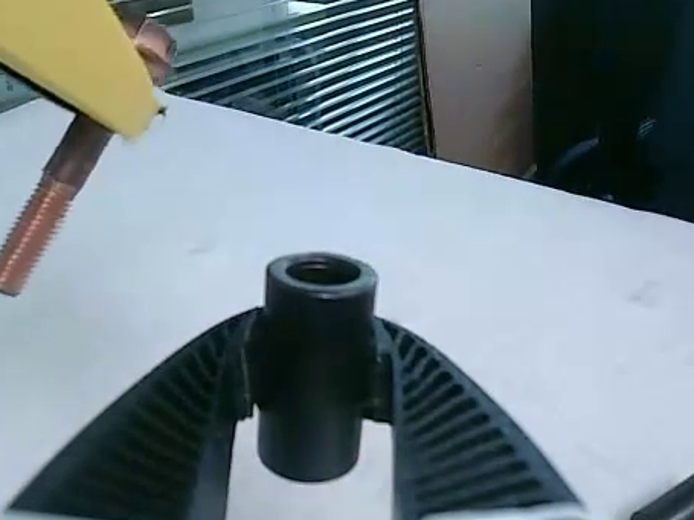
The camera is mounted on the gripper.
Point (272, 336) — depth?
~12.4 cm.
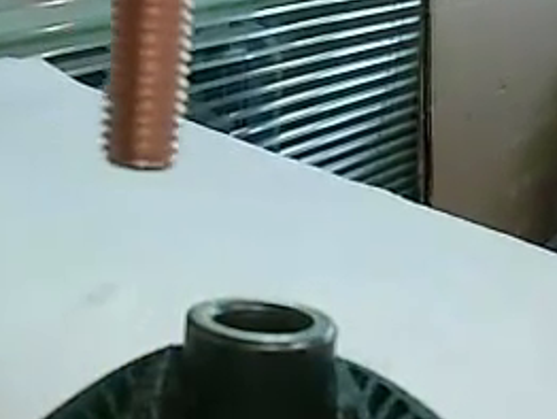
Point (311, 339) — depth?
~12.8 cm.
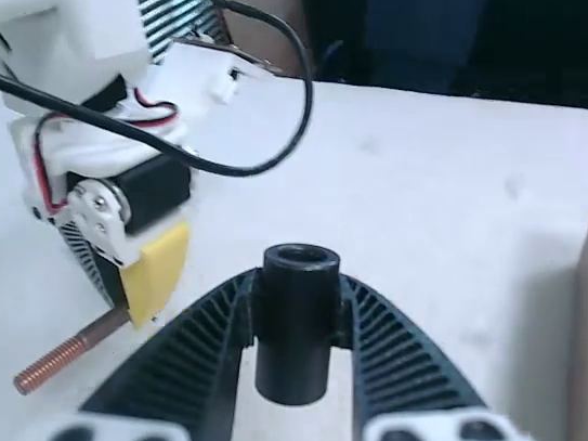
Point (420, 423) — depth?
~7.7 cm.
